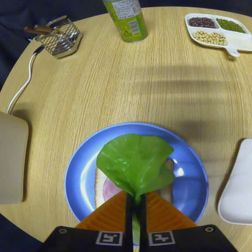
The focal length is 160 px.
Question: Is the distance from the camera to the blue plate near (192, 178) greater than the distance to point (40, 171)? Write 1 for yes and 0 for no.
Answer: 0

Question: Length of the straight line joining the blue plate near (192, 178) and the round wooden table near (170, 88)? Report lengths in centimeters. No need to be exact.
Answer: roughly 17 cm

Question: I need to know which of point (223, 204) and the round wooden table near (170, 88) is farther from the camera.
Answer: the round wooden table near (170, 88)

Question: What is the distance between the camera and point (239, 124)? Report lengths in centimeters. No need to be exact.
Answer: roughly 20 cm

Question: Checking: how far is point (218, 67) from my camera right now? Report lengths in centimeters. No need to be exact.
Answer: roughly 23 cm

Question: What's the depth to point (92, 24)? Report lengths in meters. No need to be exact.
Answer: roughly 0.39 m

